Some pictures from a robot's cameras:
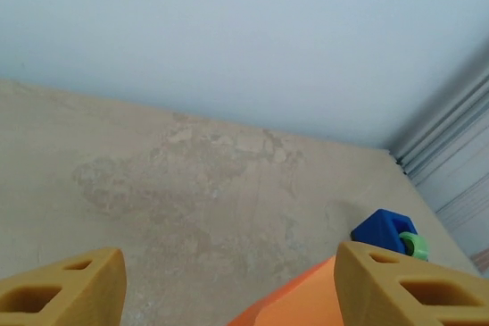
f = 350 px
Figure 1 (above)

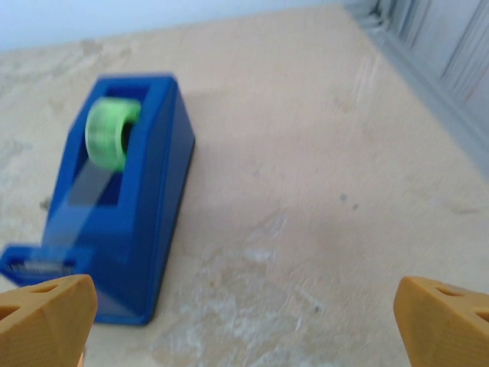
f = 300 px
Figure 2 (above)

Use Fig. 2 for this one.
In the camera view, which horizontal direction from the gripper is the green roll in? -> left
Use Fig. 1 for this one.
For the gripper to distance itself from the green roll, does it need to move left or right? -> left
